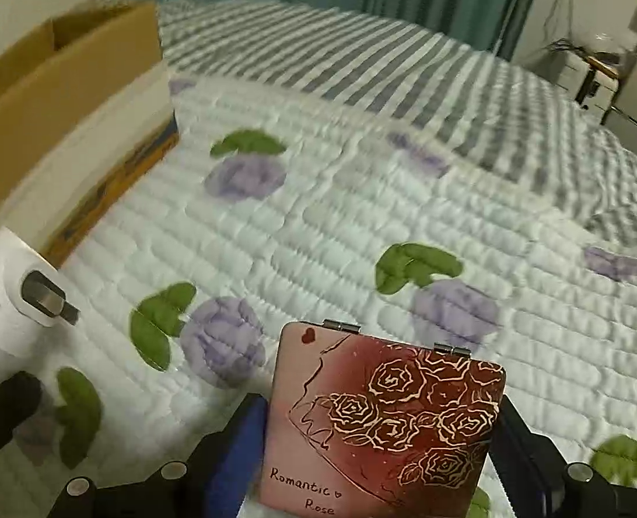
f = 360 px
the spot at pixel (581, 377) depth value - 0.134 metres
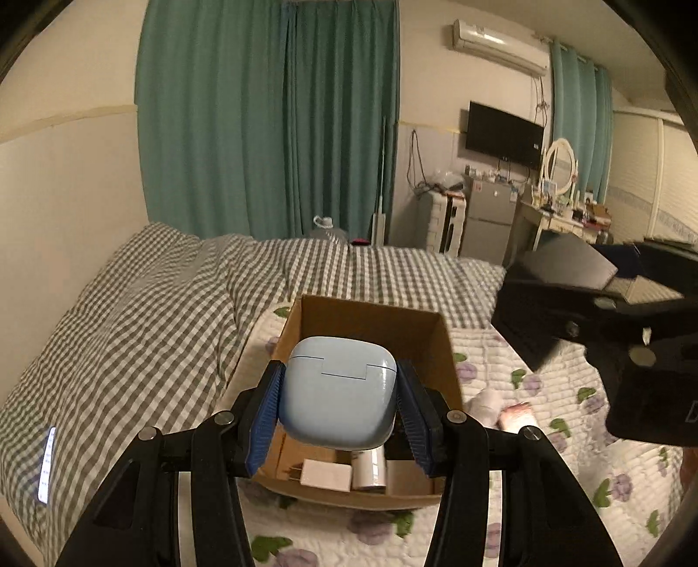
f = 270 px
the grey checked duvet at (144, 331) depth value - 0.316 metres
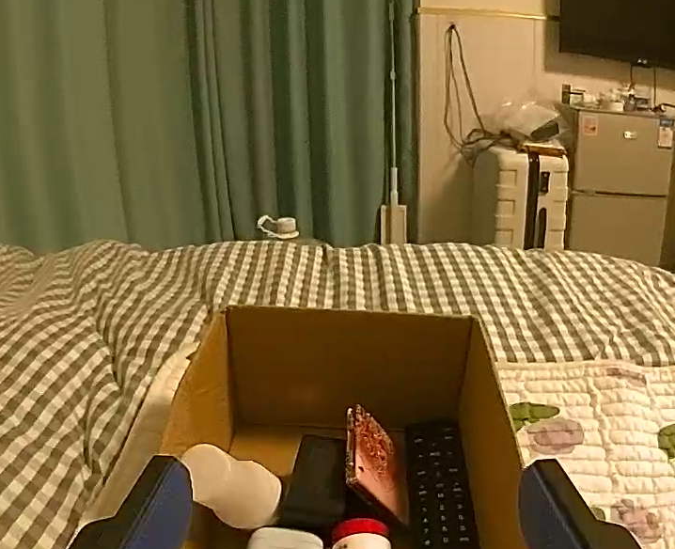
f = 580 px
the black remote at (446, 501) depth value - 0.353 metres
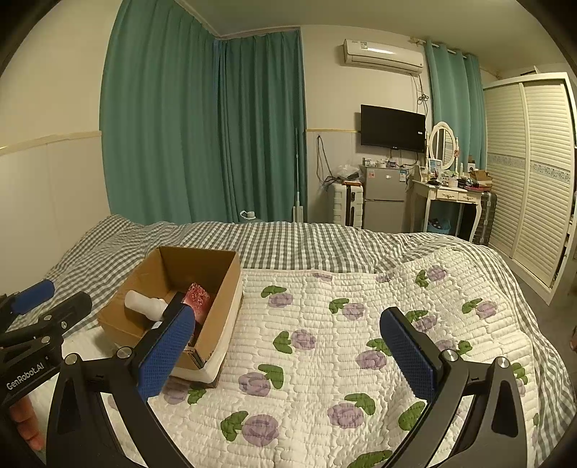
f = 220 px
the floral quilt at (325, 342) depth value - 0.346 metres
